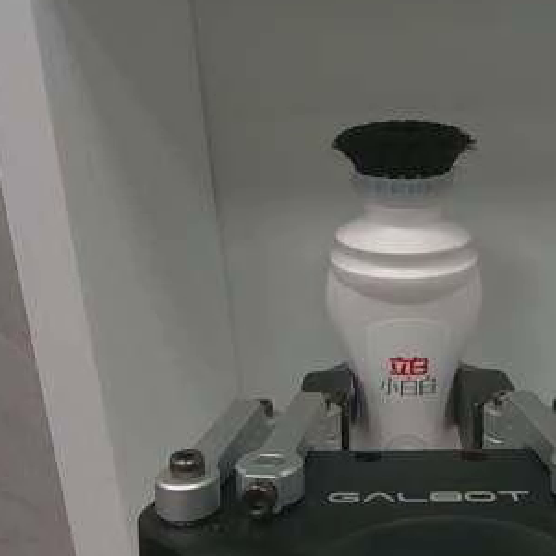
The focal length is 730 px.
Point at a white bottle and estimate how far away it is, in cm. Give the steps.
Position in the image: (403, 279)
Edge pixels: (329, 310), (477, 310)
Span in pixels = 477 - 329 = 148 px
Real span: about 4.1 cm
Depth = focal length * real span / span in pixels = 730 * 4.1 / 148 = 20.2 cm
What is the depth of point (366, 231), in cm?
19.4
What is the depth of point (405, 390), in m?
0.20
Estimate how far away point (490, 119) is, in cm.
25.2
